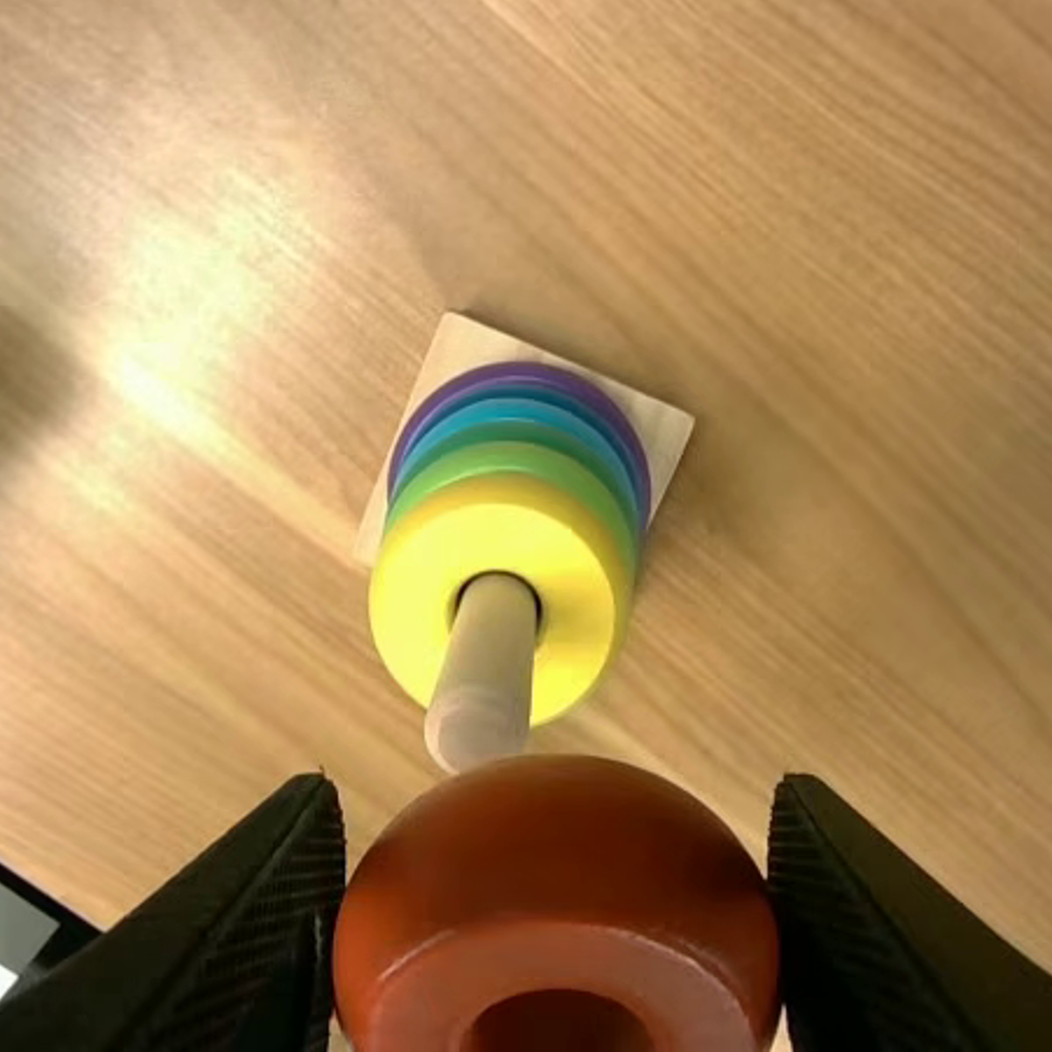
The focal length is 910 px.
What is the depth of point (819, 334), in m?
0.29
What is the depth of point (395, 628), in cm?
17.0
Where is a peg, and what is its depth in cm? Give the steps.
Location: (491, 679)
Endpoints: (441, 670), (529, 678)
Size in pixels = sqrt((529 - 441)^2 + (678 - 670)^2) = 88 px
Actual size: about 1.3 cm
Depth = focal length * actual size / size in pixels = 910 * 1.3 / 88 = 13.4 cm
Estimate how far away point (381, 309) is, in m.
0.29
